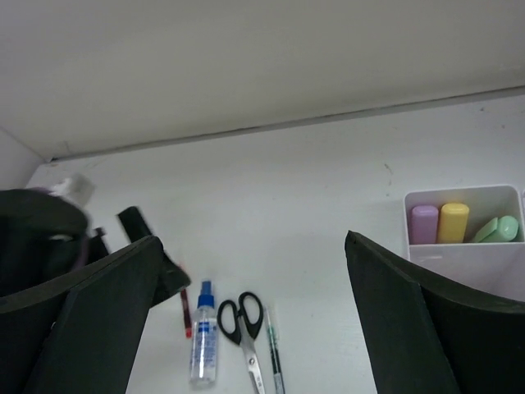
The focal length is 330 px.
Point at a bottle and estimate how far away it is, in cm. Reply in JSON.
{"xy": [203, 369], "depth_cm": 38.4}
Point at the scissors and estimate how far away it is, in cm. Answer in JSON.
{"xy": [247, 330], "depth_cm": 41.6}
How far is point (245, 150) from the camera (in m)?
0.615
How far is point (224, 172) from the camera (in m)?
0.598
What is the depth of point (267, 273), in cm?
45.7
